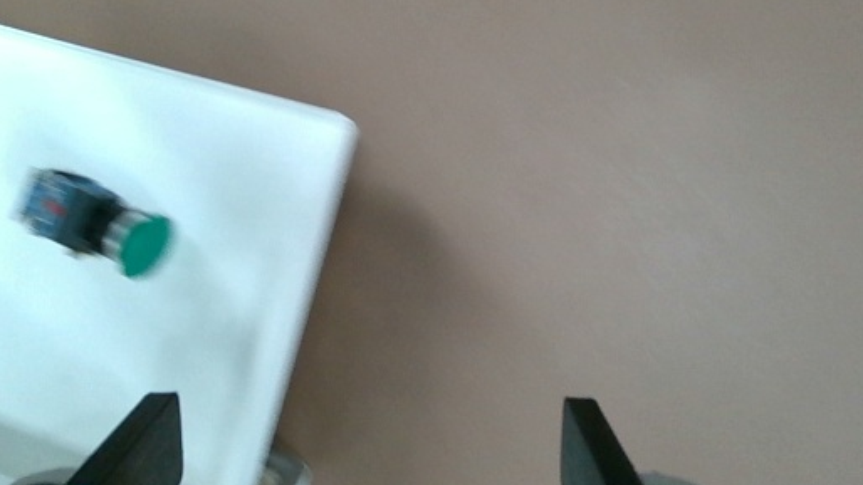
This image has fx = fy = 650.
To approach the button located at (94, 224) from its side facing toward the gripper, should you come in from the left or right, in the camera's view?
right
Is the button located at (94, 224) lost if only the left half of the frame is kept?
no
